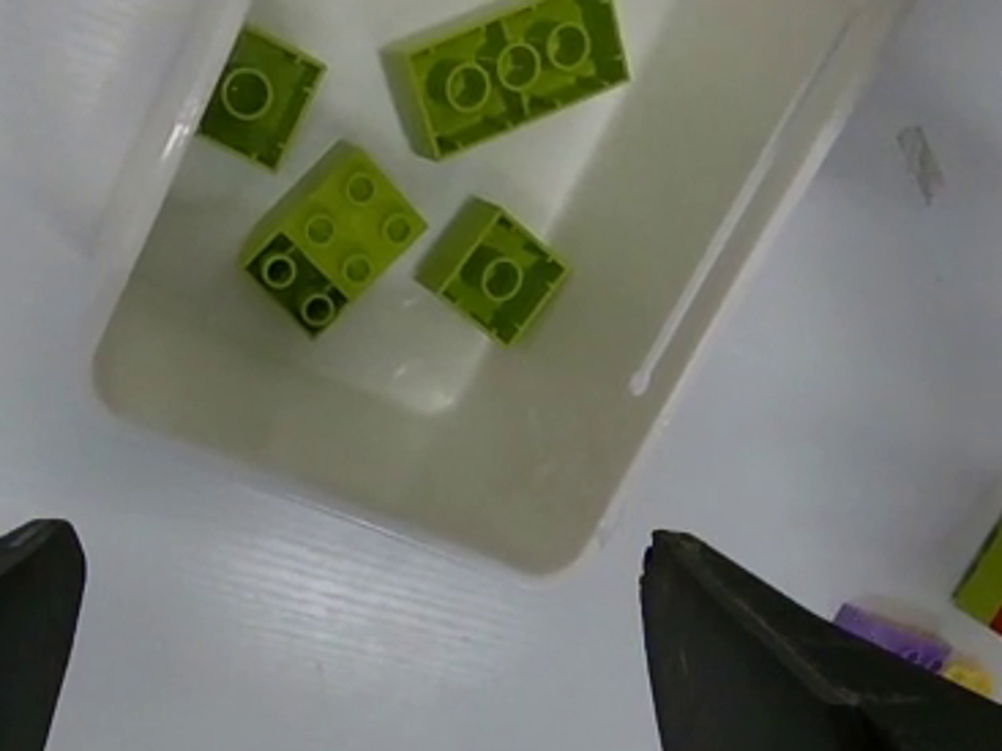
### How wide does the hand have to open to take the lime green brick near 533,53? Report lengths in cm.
3.3

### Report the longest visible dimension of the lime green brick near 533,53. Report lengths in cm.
6.7

